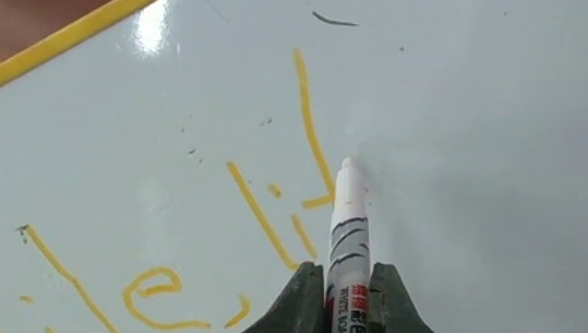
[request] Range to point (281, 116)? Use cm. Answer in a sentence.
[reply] Point (281, 116) sits about 19.3 cm away.
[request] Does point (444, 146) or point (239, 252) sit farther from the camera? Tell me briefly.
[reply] Probably point (239, 252).
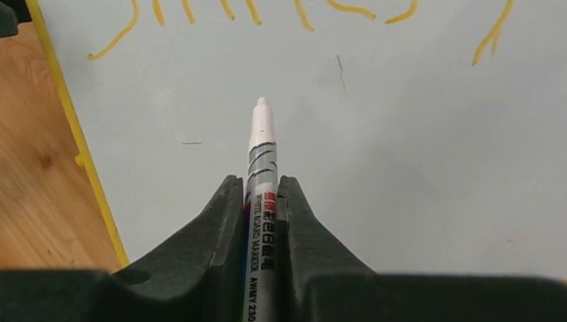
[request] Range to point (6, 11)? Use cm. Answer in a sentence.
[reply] Point (6, 11) sits about 21.7 cm away.
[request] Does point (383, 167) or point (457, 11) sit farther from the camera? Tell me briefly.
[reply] Probably point (383, 167).
